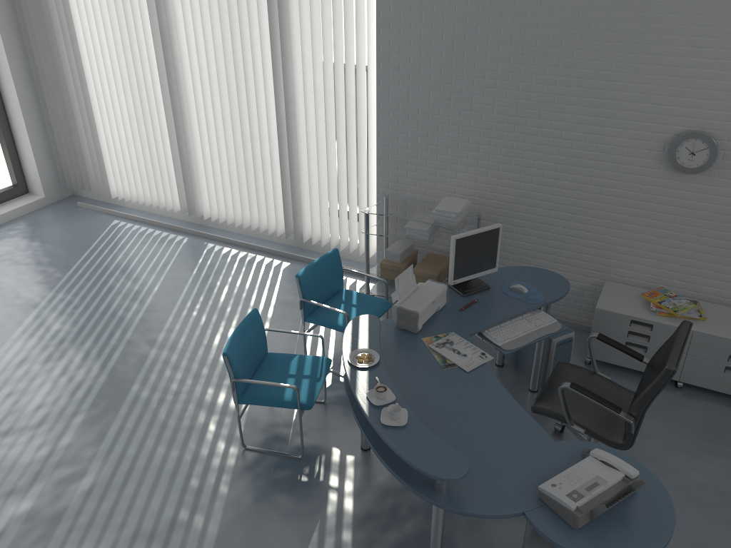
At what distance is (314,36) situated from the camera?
199 inches

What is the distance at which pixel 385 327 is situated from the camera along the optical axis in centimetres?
367

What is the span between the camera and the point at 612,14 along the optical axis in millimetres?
3948

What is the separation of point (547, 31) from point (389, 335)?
7.50 ft

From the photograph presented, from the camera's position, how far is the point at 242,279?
18.8 ft

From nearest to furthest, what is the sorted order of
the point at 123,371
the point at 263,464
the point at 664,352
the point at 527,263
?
the point at 664,352
the point at 263,464
the point at 123,371
the point at 527,263

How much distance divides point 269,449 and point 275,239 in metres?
2.91

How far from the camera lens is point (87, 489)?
3.61 m

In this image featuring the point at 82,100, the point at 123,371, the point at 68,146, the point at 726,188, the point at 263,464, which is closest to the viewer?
the point at 263,464

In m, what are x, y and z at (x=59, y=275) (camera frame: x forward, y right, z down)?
(5.82, -2.81, 0.02)

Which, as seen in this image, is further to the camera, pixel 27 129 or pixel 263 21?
pixel 27 129

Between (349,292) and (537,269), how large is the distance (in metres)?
1.37

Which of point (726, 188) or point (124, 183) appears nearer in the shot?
point (726, 188)

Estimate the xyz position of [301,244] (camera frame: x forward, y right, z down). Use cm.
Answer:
(624, -63, -29)

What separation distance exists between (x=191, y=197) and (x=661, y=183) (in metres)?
4.42

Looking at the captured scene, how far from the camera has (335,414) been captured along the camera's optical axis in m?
4.13

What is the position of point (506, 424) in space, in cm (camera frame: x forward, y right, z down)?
(295, 66, 70)

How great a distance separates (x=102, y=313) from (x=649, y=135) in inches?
172

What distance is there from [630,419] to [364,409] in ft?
4.59

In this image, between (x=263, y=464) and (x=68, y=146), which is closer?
(x=263, y=464)

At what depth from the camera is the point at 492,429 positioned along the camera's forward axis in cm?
292

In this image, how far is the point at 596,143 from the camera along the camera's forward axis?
4330 mm

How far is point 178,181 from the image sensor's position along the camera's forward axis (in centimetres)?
646
